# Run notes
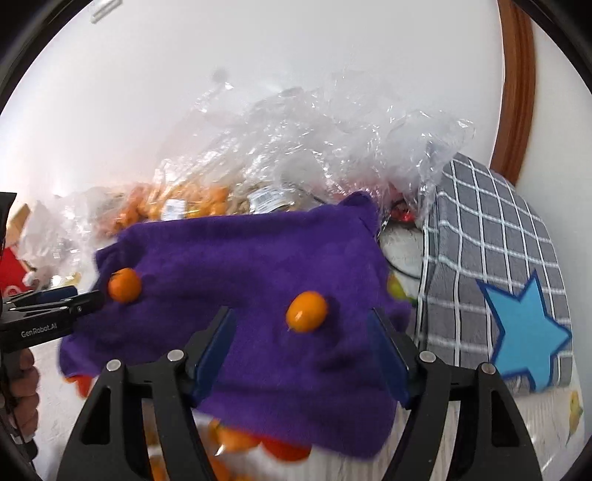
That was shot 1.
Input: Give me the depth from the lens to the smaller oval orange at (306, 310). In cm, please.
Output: 18.2 centimetres
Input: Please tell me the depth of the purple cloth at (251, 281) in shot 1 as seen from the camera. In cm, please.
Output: 23.9 centimetres
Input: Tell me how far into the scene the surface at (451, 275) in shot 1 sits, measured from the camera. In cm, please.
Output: 19.4 centimetres
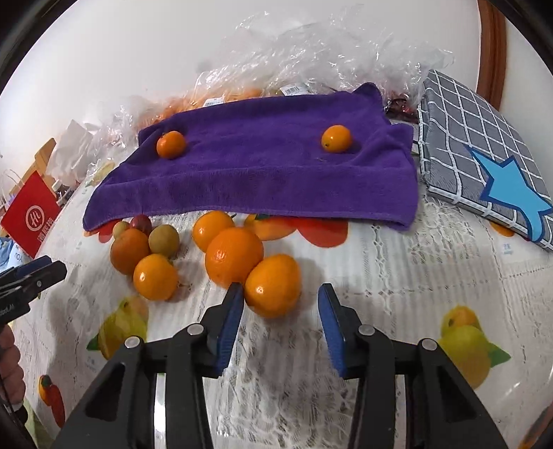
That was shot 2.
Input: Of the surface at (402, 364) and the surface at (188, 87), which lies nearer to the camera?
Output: The surface at (402, 364)
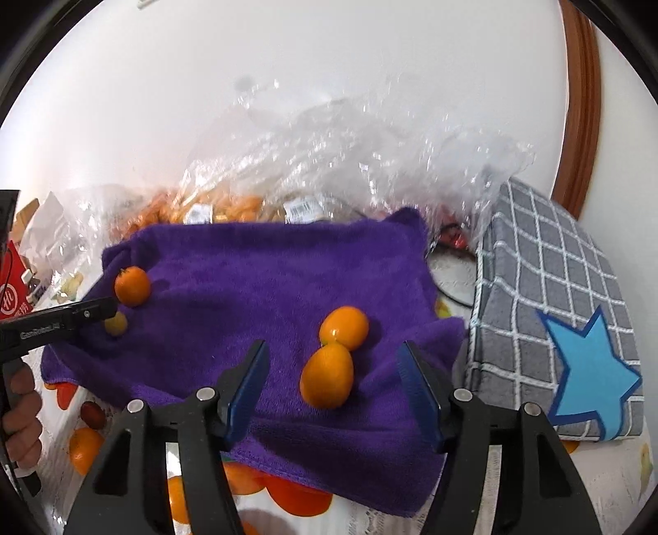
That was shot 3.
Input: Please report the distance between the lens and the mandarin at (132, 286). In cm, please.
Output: 19.4 centimetres
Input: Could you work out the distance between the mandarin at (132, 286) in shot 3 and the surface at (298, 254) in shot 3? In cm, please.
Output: 18.4 centimetres
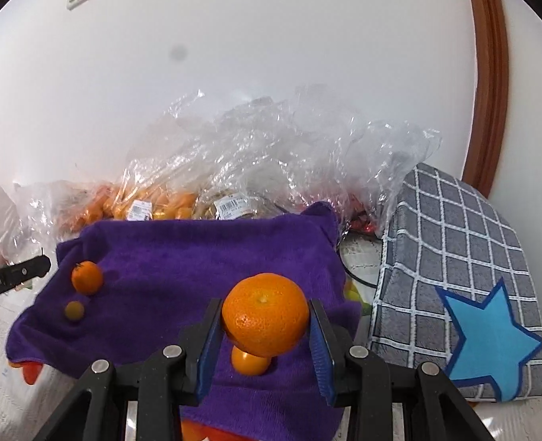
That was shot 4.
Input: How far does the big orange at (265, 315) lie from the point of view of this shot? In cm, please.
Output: 9.6 centimetres
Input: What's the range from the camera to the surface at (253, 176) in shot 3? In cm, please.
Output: 33.3 centimetres
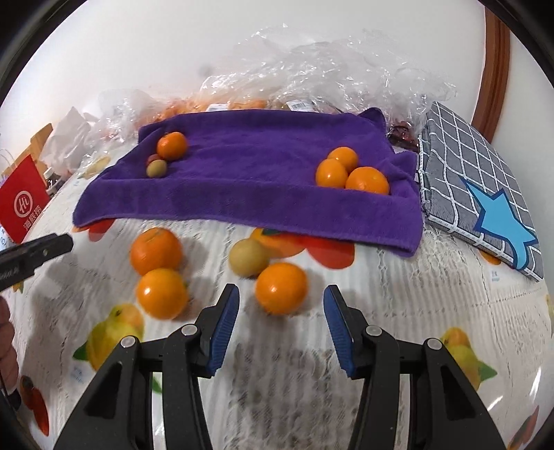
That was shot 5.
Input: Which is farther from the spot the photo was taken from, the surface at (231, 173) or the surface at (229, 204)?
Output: The surface at (231, 173)
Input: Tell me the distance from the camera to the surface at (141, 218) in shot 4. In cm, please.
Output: 35.2 centimetres
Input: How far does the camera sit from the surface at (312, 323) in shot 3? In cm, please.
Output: 20.1 centimetres
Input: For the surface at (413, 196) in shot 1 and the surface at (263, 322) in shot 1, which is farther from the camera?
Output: The surface at (413, 196) in shot 1
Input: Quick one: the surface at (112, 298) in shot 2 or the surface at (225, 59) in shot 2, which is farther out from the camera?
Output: The surface at (225, 59) in shot 2
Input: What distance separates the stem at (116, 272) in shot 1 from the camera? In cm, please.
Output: 21.6 centimetres
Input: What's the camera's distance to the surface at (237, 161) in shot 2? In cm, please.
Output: 23.8 centimetres
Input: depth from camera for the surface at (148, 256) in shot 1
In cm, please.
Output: 27.7 centimetres
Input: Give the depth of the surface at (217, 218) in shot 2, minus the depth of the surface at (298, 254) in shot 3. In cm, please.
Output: -11.9 centimetres
